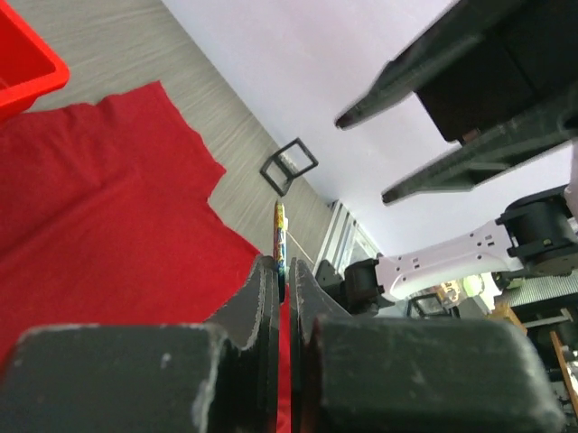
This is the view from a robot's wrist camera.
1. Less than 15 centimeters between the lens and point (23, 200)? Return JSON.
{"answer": false}
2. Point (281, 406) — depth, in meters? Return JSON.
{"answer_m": 0.489}
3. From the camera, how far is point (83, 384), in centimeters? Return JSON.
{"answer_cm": 3.1}
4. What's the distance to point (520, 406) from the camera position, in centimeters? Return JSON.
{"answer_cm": 3.0}
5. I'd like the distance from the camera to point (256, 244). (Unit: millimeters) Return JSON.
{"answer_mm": 606}
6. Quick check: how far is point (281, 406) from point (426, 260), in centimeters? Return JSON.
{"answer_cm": 29.5}
